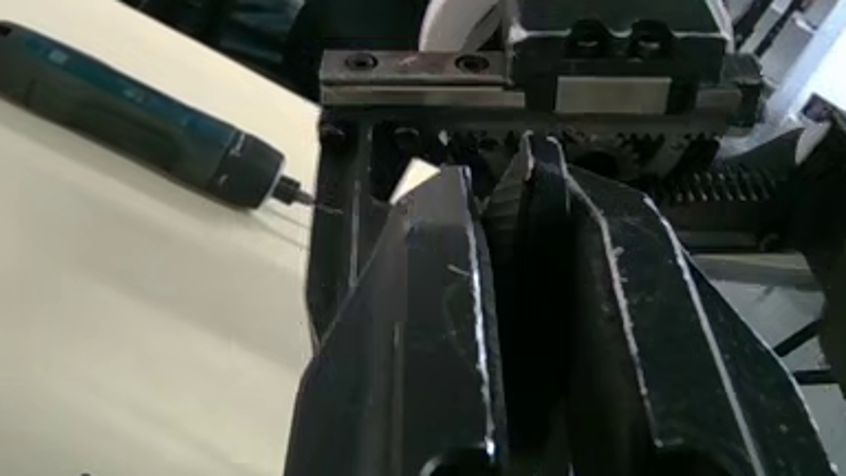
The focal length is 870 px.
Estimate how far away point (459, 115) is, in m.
0.144
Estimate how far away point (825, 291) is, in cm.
12.7
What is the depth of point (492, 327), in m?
0.065
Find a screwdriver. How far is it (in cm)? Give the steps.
Position in the image: (34, 69)
Edges: (127, 155), (158, 92)
Size in pixels = sqrt((158 - 127)**2 + (155 - 92)**2) = 70 px
Real size ~ 3.9 cm
Depth = focal length * real size / size in pixels = 870 * 3.9 / 70 = 48.5 cm
